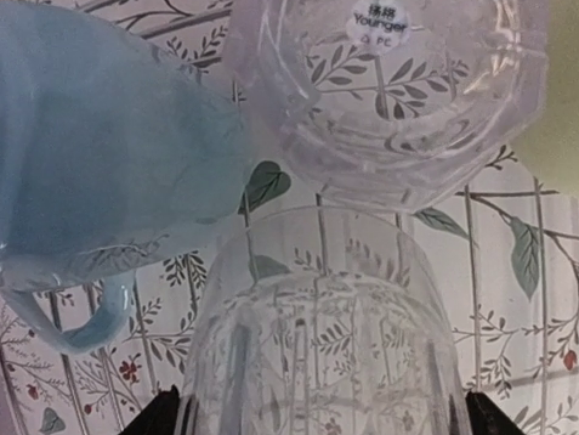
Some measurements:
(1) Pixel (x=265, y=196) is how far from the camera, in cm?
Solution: Somewhere near 19.4 cm.
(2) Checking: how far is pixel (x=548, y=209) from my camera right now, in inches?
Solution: Approximately 6.6 in.
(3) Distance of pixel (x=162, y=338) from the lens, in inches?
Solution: 8.3 in, roughly.
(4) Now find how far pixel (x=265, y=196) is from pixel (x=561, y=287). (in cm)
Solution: About 15.0 cm apart.
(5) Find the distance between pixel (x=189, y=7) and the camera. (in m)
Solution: About 0.198 m.
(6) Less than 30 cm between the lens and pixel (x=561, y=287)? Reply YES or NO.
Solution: YES
